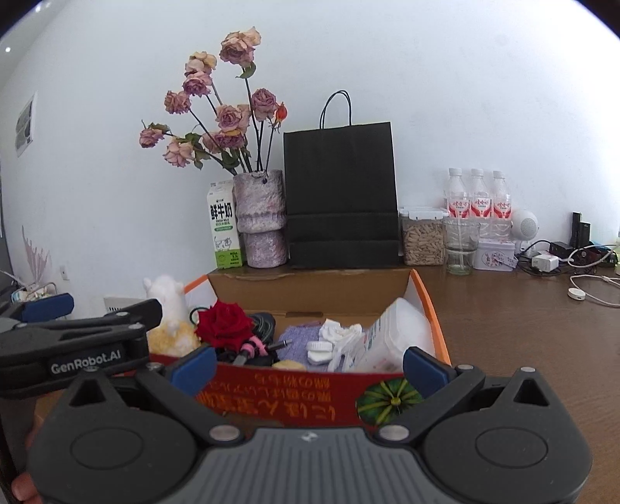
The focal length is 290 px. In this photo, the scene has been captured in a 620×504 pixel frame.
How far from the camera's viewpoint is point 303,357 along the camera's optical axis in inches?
12.66

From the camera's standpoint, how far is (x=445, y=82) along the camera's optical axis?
55.4 centimetres

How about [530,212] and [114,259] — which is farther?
[114,259]

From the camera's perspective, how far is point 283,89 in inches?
25.94

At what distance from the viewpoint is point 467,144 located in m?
0.597

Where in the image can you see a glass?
(459,244)

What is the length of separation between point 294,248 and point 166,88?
28.53 inches

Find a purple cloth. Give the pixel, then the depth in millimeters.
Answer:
(298, 341), 353 millimeters

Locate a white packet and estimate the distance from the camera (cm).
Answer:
[391,337], 21.7 cm

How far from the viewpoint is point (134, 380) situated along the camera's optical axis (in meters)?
0.078

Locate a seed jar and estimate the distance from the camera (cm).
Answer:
(422, 240), 61.0 cm

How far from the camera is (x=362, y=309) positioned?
16.65 inches

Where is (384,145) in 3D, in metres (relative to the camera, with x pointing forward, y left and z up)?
(0.553, -0.158, 0.284)

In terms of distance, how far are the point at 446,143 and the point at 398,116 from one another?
140 mm

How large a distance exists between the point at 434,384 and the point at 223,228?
714 millimetres

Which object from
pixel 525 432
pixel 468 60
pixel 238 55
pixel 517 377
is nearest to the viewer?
pixel 525 432

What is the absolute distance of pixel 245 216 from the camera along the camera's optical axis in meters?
0.681

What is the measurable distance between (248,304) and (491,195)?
625 mm

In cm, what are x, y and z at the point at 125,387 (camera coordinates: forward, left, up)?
(7.4, 5.9, -3.5)

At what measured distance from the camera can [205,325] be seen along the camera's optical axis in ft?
0.899

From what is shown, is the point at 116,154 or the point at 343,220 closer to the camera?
the point at 343,220
